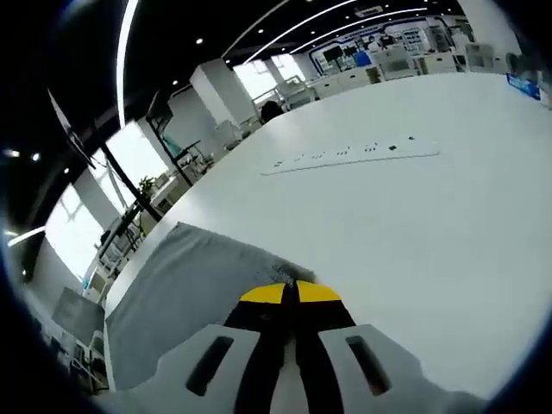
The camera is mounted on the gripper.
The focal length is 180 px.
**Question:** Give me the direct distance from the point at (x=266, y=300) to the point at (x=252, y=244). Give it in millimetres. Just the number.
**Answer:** 114

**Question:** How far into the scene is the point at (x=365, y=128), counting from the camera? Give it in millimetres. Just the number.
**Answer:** 276

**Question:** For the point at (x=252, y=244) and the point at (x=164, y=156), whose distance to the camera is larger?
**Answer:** point at (x=164, y=156)

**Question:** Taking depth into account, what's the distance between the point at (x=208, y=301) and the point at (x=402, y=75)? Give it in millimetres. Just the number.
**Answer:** 2553

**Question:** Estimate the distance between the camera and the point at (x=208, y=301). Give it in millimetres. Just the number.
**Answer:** 146

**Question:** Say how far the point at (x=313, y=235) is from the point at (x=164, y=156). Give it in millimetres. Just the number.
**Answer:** 4794

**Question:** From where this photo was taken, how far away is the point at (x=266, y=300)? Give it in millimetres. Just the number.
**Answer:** 84

